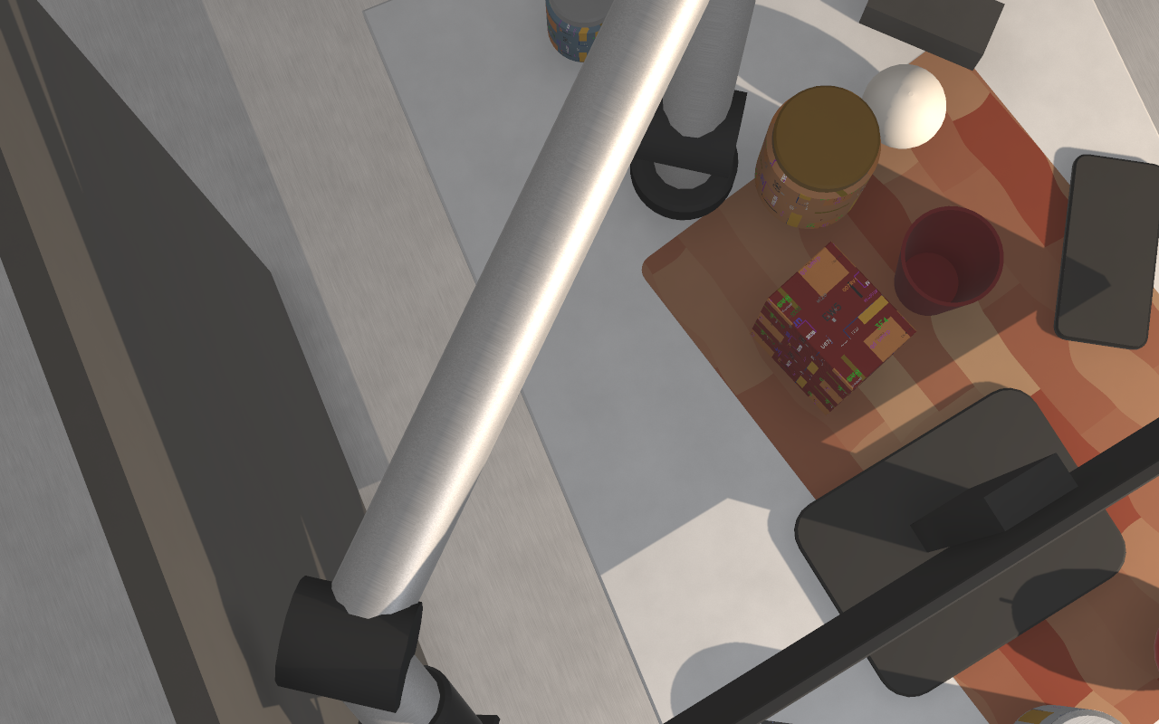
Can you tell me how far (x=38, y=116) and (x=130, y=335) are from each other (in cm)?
14.2

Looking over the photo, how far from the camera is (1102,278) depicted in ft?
4.75

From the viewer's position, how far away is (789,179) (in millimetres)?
1361

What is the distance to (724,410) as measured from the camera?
56.83 inches

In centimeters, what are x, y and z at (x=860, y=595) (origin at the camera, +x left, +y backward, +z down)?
(-21.8, -141.0, 18.1)

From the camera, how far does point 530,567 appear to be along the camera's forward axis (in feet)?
7.01

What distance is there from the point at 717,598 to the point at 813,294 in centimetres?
26.8

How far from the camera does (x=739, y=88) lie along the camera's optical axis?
148.4 cm

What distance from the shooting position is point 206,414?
125.8cm

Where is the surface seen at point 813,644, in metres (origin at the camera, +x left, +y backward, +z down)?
(-0.155, -1.205, 0.187)

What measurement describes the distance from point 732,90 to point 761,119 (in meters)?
0.20

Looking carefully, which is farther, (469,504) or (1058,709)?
(469,504)

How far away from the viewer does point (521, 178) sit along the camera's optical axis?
1473 millimetres

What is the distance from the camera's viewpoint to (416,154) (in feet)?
7.27

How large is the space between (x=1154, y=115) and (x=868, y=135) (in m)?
1.00

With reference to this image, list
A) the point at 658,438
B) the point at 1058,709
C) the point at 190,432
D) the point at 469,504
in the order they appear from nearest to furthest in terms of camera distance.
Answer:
the point at 190,432, the point at 1058,709, the point at 658,438, the point at 469,504

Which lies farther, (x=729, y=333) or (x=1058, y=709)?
(x=729, y=333)
